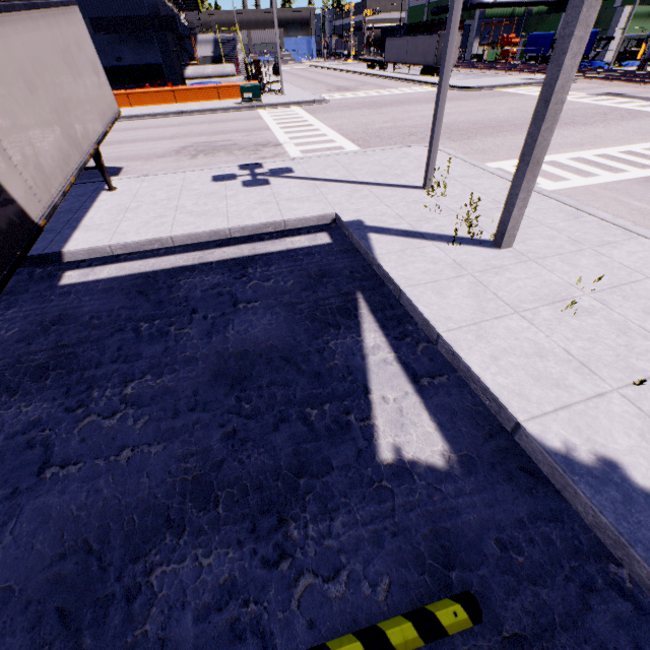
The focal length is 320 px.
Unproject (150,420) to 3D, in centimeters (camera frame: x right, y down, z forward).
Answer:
(-238, 131, 445)

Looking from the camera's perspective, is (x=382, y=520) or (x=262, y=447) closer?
(x=382, y=520)

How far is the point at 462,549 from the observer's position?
10.9 feet

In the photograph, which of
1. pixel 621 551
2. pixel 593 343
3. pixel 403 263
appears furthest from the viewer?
pixel 403 263

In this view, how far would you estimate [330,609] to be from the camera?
3.01m

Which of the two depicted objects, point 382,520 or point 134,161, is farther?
point 134,161

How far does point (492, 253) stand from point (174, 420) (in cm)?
592

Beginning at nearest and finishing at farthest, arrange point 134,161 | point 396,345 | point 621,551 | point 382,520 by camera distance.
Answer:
1. point 621,551
2. point 382,520
3. point 396,345
4. point 134,161

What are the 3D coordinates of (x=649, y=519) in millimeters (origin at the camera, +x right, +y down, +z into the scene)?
(2611, 1565, 2615)

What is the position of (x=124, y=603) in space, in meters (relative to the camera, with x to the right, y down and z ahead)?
(-1.90, 2.64, 3.08)

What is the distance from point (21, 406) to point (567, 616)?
6914 mm

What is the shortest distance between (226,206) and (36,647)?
7942mm

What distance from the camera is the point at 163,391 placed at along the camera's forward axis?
4.79m

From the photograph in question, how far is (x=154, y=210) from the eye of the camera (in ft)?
27.0

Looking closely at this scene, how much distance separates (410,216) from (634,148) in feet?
35.7

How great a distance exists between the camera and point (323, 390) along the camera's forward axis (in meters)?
4.73

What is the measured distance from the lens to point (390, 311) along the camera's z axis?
19.4 ft

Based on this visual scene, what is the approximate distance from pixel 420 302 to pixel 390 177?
610 centimetres

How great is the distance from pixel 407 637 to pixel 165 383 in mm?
4162

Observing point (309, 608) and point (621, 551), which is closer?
point (621, 551)

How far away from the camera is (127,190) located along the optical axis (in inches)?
377

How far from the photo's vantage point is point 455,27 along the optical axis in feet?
21.5

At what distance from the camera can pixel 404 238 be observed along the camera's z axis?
6.51 m
